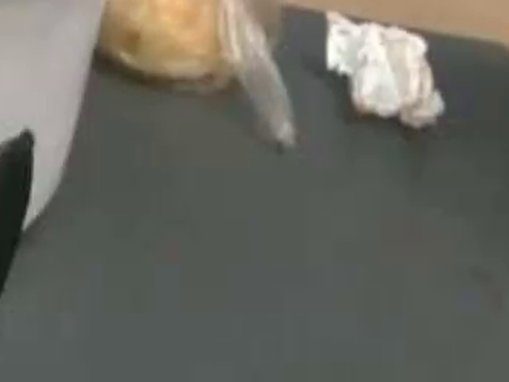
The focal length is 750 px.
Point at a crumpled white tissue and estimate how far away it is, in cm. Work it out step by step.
Position in the image: (385, 68)
Opposite edges: (326, 59), (435, 84)
Apparent size = √((435 − 326)² + (84 − 59)²) = 112 px
Actual size ≈ 6.5 cm
Distance from the camera = focal length × actual size / apparent size = 750 × 6.5 / 112 = 43.5 cm
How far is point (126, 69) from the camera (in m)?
0.393
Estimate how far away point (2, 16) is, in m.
0.208
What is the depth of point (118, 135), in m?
0.351
